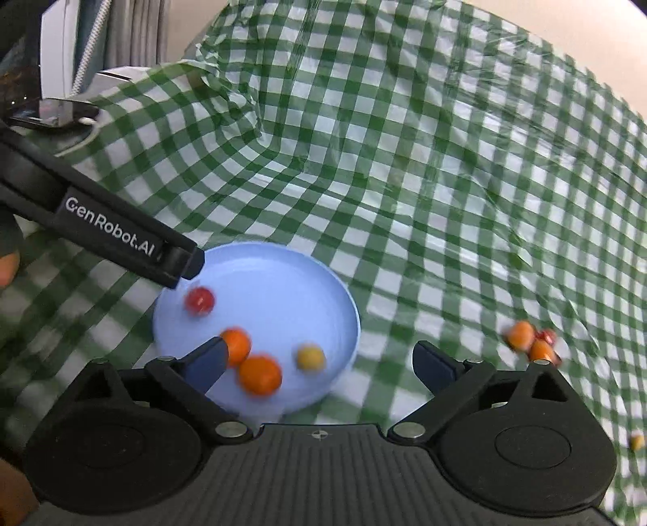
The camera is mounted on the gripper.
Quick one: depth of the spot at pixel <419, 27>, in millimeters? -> 412 mm
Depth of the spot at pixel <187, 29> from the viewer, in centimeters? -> 67.3 cm
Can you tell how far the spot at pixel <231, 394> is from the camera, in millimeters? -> 237 mm
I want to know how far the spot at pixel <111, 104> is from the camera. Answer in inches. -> 11.7 in
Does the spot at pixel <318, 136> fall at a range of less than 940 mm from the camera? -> Yes
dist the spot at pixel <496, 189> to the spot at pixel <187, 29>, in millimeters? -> 1007 mm
